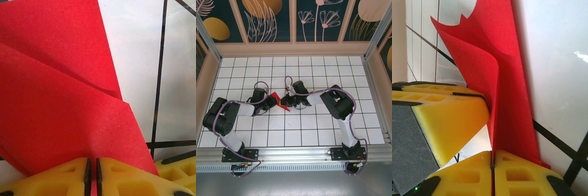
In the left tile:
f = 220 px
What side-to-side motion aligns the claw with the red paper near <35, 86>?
left by 20 mm
